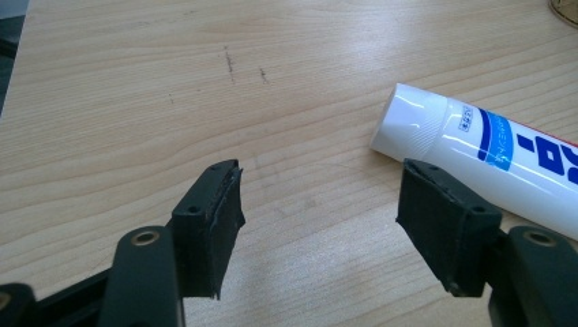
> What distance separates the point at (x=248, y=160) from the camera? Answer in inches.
It's roughly 6.7 in from the lens.
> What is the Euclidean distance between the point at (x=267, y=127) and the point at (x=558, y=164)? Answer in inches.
Estimated: 5.7 in.
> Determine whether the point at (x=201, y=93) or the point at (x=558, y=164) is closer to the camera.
The point at (x=558, y=164) is closer to the camera.
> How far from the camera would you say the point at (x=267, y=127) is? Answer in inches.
Maybe 7.2 in.
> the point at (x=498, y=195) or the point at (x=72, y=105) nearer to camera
the point at (x=498, y=195)
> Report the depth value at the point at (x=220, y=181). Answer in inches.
Estimated at 3.2 in.
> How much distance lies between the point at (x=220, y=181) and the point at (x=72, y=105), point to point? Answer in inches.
That's roughly 6.8 in.
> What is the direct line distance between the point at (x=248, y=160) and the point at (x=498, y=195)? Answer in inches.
I get 5.0 in.
